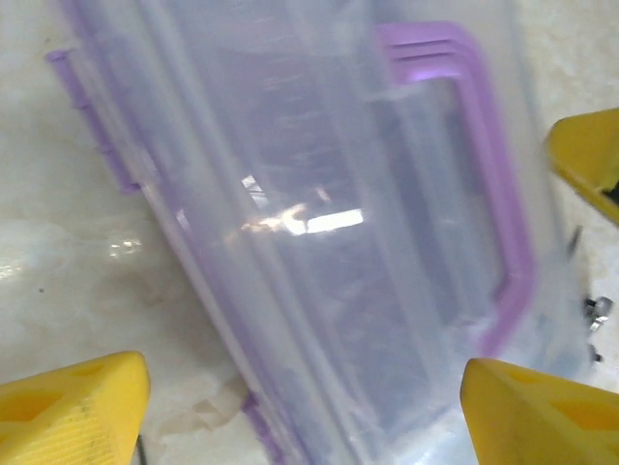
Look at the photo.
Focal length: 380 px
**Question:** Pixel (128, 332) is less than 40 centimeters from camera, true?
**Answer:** Yep.

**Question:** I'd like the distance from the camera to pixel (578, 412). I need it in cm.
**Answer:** 7 centimeters.

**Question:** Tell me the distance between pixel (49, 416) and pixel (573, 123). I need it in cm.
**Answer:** 19 centimeters.

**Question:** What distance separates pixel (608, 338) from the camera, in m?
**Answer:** 0.47 meters.

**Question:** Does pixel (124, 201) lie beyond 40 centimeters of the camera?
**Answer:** Nope.

